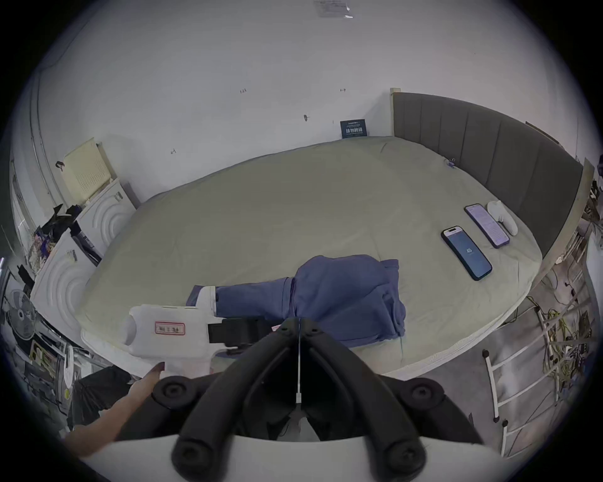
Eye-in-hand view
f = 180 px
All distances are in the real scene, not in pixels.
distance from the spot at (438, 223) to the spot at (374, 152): 21 in
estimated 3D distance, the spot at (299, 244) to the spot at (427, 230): 13 in
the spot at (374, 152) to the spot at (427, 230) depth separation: 15 in
